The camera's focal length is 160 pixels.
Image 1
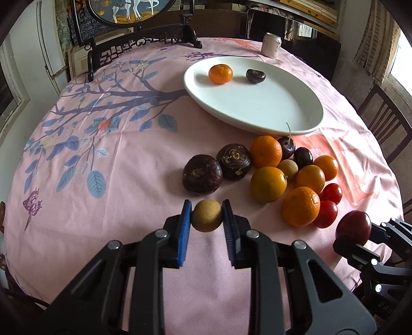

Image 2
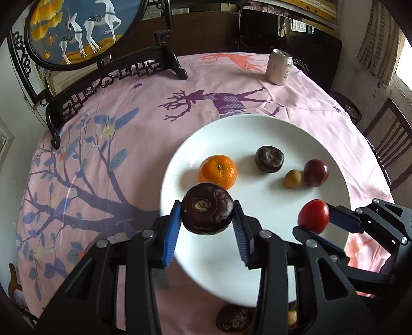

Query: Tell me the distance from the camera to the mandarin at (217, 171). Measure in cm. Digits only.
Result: 17.0
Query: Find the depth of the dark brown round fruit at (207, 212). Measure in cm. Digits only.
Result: 10.5
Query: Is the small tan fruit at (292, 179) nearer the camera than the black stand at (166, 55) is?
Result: yes
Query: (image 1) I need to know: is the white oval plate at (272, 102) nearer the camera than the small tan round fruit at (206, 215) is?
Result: no
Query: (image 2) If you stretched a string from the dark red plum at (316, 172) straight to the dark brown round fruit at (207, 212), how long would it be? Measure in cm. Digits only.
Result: 16.1
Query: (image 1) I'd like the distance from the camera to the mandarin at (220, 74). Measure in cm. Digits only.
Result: 24.6
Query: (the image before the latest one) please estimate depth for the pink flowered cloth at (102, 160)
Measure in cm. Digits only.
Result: 17.7
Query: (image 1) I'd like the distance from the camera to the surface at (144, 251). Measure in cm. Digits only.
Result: 6.4
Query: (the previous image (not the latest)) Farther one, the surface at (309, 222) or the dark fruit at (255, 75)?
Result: dark fruit at (255, 75)
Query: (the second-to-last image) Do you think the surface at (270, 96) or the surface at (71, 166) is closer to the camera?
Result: surface at (71, 166)
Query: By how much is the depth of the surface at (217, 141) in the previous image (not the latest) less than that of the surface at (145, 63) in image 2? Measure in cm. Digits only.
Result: 14.3
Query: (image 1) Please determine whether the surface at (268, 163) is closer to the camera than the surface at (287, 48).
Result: yes
